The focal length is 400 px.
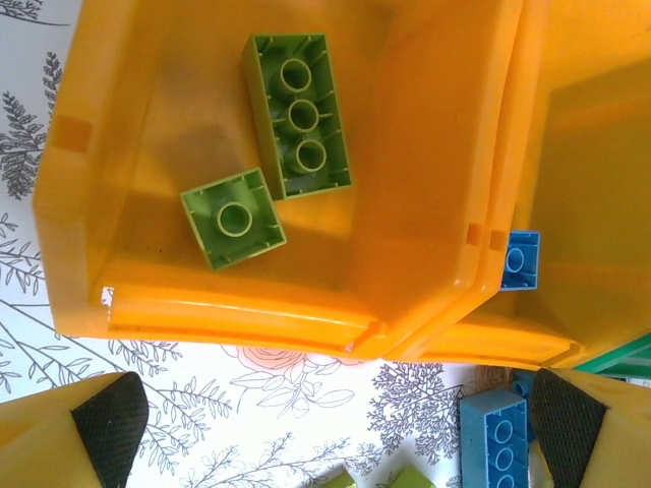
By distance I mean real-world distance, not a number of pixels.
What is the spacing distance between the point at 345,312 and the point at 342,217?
5.9 centimetres

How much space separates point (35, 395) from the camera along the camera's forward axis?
7.8 cm

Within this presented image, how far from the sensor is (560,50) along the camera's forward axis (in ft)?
0.69

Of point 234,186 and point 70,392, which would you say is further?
point 234,186

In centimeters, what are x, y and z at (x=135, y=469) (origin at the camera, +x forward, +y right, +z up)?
(16.3, -8.0, -9.3)

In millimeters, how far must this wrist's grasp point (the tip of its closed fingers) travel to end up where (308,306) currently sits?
52

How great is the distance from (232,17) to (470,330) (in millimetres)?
170

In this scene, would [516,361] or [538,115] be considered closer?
[516,361]

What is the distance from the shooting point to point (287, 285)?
178mm

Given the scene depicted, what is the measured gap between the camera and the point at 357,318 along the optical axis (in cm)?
15.1

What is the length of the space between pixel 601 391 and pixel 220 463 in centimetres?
15.9

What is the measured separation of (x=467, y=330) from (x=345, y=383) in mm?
68

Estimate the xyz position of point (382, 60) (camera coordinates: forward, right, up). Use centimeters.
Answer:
(19.5, 2.7, 9.1)

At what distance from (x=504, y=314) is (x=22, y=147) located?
0.803ft

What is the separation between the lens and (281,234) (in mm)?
155

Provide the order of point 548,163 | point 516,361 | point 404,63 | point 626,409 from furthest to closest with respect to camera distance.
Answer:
point 548,163 → point 516,361 → point 404,63 → point 626,409

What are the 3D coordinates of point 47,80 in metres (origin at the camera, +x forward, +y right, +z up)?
(0.144, -0.104, 0.060)

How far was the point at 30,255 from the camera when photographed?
0.475ft

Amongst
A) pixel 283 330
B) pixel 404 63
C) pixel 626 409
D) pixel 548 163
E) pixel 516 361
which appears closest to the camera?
pixel 626 409

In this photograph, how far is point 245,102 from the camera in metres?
0.17

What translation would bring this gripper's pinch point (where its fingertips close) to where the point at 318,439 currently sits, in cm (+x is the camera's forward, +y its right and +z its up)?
(10.2, -0.7, -6.3)

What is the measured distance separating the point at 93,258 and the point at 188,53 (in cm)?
10.1

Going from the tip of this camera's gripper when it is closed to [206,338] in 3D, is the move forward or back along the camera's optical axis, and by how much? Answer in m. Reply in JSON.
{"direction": "forward", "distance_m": 0.045}

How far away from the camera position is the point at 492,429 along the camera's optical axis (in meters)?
0.22

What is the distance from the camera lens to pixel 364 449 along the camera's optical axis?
20.7 centimetres

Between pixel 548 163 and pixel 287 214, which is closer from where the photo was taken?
pixel 287 214

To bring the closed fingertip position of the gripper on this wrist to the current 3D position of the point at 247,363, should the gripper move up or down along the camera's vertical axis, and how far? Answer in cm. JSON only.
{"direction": "down", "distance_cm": 2.0}
